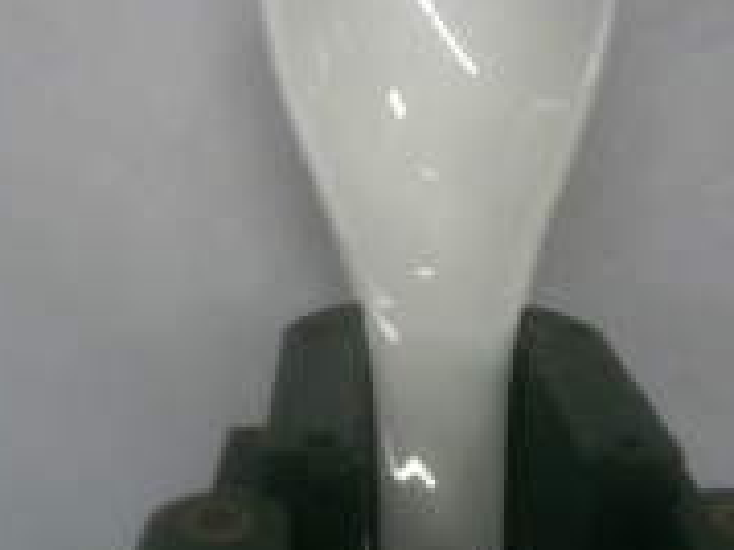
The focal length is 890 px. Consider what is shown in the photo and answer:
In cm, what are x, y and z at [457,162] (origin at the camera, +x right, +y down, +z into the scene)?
(0.9, -1.1, 9.0)

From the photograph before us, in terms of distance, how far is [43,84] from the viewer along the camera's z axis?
0.13m

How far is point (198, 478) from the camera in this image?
128mm

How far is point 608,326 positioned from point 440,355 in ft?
0.16

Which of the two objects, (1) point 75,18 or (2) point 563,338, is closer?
(2) point 563,338

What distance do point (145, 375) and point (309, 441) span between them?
6.5 centimetres

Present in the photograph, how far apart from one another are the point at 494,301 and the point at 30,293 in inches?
2.97

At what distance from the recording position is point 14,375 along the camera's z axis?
0.13 m

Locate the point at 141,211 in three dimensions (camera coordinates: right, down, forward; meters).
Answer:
(-0.032, -0.009, 0.129)

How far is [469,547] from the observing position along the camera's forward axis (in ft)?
0.27

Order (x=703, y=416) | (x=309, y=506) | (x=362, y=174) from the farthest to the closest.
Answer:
(x=703, y=416)
(x=362, y=174)
(x=309, y=506)

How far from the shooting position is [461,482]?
3.24 inches

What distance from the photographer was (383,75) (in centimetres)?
9.2

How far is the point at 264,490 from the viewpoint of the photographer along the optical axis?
6.8 centimetres

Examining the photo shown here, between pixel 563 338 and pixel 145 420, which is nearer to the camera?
pixel 563 338

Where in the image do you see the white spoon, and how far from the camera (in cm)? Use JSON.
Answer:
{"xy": [440, 92], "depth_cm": 9.2}

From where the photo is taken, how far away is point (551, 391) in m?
0.07

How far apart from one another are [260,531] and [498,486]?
29 millimetres
